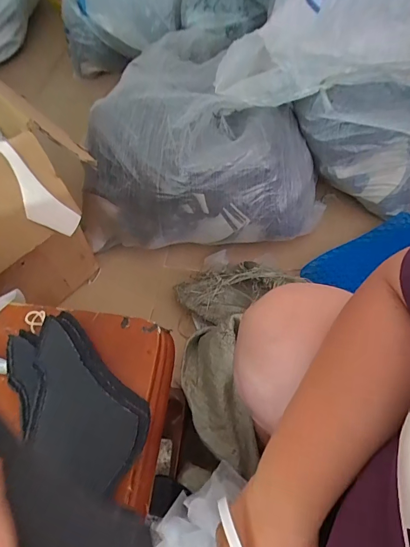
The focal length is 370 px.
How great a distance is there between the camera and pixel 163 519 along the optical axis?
1.832ft

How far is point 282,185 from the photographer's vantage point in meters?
0.787

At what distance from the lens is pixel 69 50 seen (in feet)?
4.261

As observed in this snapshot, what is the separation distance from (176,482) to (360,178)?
74.1 cm

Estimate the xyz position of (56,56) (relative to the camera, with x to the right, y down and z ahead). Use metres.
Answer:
(-0.537, -0.785, 1.344)

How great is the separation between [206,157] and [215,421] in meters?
0.473

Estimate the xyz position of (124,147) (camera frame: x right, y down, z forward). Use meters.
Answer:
(-0.166, -0.259, 0.762)

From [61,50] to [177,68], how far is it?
1.871 ft

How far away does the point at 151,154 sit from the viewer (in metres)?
0.735

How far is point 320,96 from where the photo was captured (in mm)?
742

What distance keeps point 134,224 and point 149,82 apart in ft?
0.962

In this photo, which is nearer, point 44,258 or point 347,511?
point 347,511

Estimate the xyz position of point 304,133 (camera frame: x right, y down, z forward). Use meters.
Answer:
(0.228, -0.321, 0.853)

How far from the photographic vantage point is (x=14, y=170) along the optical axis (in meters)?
0.568

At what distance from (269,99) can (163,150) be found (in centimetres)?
24.1

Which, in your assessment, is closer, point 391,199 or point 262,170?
point 262,170

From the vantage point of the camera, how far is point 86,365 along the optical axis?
35.3 cm

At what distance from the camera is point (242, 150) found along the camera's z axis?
2.391 ft

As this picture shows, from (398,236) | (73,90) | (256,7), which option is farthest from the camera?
(73,90)

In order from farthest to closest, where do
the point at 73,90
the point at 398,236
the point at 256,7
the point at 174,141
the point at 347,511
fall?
1. the point at 73,90
2. the point at 256,7
3. the point at 398,236
4. the point at 174,141
5. the point at 347,511

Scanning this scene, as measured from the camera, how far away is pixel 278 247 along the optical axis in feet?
3.037

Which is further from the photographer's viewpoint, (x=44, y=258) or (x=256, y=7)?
(x=256, y=7)

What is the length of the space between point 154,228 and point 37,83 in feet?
3.589
